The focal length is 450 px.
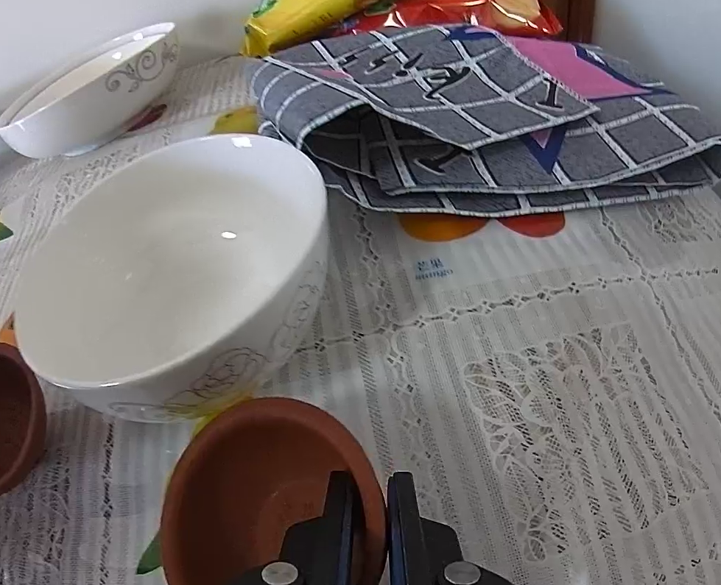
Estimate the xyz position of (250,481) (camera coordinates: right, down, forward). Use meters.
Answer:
(-0.034, 0.056, 0.125)

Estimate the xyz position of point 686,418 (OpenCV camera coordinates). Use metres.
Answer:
(0.126, 0.043, 0.137)

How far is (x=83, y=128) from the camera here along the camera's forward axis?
31.2cm

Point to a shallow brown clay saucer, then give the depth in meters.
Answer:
(258, 502), 0.126 meters

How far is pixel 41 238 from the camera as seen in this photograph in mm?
271

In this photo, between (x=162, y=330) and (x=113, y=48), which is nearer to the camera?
(x=162, y=330)

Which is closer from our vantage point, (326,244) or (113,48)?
(326,244)

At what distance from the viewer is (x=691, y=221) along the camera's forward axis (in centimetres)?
20.6

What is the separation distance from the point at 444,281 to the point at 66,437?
18.2 centimetres

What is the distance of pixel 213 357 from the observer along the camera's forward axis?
0.11 metres

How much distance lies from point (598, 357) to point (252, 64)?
28.0 cm

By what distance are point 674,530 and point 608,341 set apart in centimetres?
7.9

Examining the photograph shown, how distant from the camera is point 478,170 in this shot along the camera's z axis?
211 mm

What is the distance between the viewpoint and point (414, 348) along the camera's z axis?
0.17m

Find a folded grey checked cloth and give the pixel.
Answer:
(494, 119)

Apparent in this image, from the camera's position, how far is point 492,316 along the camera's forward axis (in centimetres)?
17.7

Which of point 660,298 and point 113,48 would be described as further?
point 113,48

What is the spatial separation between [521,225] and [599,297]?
5.3 cm

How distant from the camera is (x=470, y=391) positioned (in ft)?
0.52
